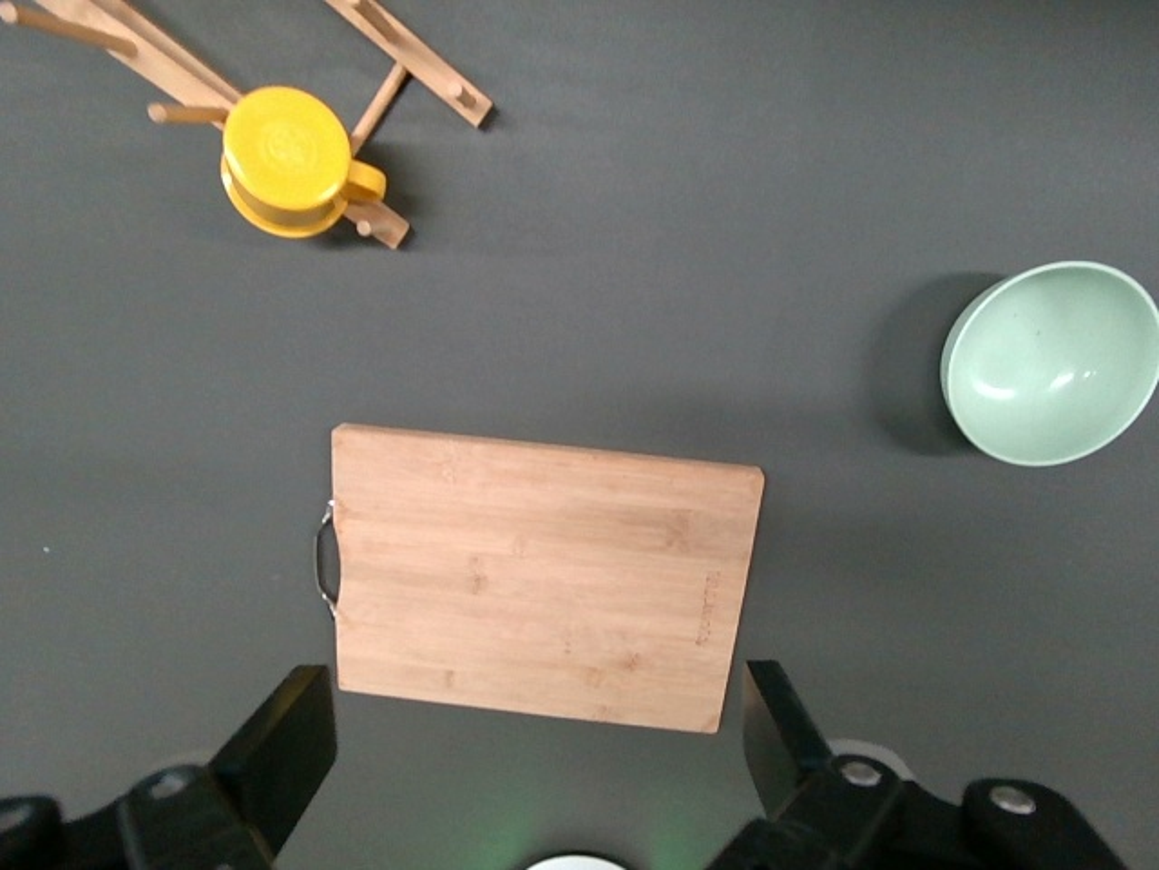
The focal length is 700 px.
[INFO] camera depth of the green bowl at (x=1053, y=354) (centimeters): 49.3
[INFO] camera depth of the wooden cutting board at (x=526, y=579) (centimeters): 56.7
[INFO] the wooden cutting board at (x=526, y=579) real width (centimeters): 32.6
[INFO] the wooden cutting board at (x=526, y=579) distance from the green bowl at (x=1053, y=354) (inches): 16.7
